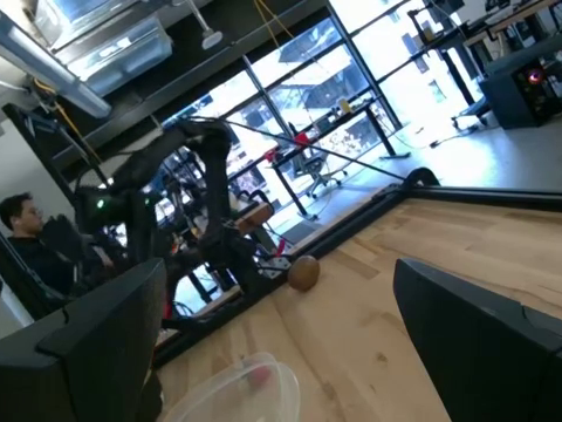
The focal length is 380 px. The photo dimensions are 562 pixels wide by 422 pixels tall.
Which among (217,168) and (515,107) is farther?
(515,107)

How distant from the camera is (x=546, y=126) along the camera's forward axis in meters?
2.954

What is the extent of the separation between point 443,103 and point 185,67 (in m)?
2.799

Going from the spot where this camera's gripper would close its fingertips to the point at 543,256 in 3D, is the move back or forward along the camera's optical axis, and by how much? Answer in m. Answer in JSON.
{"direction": "forward", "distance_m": 0.309}

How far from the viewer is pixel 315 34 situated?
13.722 ft

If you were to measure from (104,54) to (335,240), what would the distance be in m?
3.553

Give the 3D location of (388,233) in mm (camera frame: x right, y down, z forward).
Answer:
(189, 41, 695)

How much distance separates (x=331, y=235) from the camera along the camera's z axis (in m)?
0.811

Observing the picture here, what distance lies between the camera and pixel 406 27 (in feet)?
13.918

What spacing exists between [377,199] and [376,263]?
0.250 meters

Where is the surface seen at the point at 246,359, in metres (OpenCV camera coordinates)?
(-0.053, 0.221, 0.566)

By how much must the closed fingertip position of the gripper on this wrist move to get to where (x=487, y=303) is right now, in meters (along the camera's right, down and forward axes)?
(0.039, 0.001, -0.030)

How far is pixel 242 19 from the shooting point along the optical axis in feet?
13.409

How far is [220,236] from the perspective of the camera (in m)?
0.726

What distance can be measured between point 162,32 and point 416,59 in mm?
2713

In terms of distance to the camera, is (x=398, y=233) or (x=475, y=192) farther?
(x=398, y=233)

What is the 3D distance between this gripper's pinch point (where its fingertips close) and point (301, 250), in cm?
70.9

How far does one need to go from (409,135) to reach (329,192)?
1083mm

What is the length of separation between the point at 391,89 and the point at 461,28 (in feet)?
2.913

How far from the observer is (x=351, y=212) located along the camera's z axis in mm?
855

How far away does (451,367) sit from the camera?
0.283 feet

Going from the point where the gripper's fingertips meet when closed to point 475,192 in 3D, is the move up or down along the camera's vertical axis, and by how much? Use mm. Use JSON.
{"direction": "up", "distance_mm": 46}

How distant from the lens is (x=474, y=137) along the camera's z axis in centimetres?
362.3

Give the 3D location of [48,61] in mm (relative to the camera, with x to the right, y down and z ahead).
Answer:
(-1614, -1037, 2516)

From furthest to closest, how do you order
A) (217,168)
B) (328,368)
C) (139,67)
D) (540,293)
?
(139,67) > (217,168) > (328,368) > (540,293)

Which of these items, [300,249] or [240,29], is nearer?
[300,249]

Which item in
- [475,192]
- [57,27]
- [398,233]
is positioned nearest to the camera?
[475,192]
